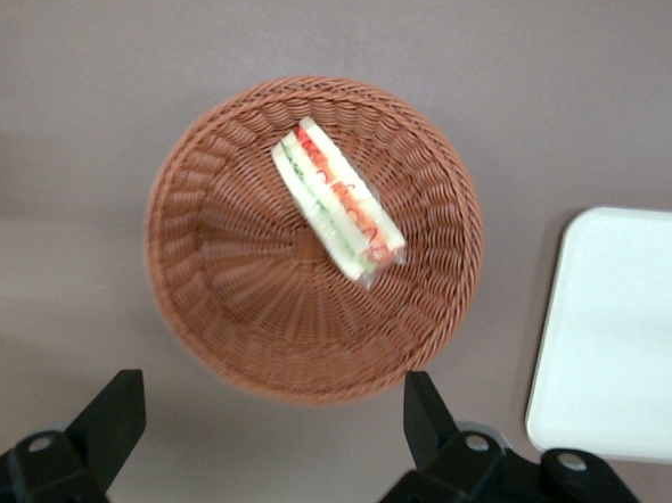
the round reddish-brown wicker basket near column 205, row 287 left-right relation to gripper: Left
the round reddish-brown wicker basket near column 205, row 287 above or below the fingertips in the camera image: Above
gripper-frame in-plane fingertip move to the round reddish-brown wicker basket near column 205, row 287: Left 8.9 cm and down 4.3 cm
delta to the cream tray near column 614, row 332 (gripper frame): Right 32.8 cm, down 9.5 cm and forward 27.6 cm
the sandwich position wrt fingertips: Right 3.3 cm, up 4.9 cm and forward 18.2 cm
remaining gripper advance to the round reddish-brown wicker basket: 26.6 cm
